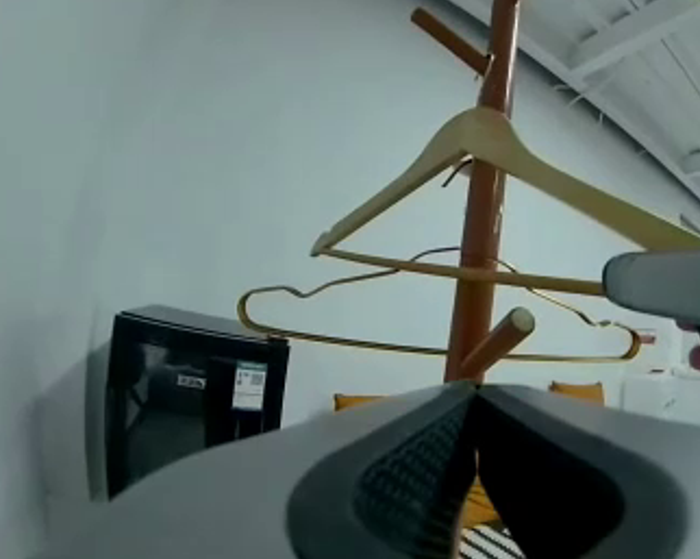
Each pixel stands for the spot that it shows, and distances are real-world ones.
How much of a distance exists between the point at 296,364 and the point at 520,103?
1711 millimetres

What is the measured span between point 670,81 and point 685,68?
16.2 centimetres

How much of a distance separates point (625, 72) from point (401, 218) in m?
1.90

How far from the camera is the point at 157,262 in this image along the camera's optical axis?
108.2 cm

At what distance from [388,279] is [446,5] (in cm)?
152.5

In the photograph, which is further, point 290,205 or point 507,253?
point 507,253

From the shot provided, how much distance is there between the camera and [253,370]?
2.550 feet

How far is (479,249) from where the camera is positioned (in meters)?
0.25

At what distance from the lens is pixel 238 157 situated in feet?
3.76

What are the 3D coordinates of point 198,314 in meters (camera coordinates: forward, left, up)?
(1.018, 0.451, -0.109)

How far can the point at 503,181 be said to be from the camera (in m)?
0.25

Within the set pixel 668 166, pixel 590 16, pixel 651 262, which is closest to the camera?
pixel 651 262

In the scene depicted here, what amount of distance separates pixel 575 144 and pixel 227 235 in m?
1.99

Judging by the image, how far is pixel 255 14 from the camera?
3.693 ft

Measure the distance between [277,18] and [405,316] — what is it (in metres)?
1.34

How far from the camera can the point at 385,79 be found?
1.29 metres

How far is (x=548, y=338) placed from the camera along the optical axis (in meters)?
1.49

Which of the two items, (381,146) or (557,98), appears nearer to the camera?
(381,146)

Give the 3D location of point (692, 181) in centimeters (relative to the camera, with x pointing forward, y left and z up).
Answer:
(200.1, -335.1, 88.4)

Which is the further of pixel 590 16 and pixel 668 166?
pixel 668 166

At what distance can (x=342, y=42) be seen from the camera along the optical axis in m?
1.23

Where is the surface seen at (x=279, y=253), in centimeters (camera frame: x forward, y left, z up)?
(119.1, 24.7, 8.7)

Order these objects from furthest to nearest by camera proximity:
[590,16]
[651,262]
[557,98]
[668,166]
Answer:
[668,166] > [557,98] > [590,16] > [651,262]
